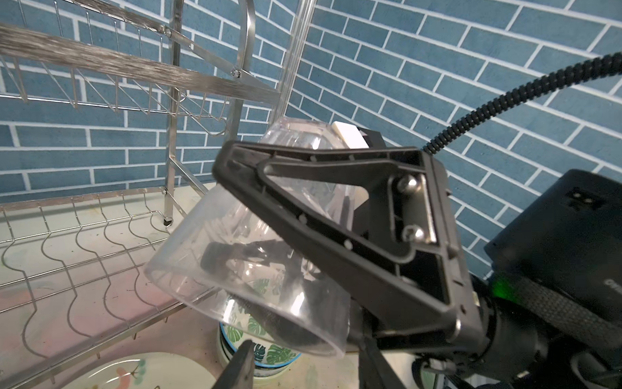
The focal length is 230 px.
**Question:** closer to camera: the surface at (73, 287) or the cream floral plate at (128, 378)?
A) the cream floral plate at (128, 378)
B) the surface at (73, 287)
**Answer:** A

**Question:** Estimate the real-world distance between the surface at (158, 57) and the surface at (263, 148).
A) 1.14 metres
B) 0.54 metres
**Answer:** B

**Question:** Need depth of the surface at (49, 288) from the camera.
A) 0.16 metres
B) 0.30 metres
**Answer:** B

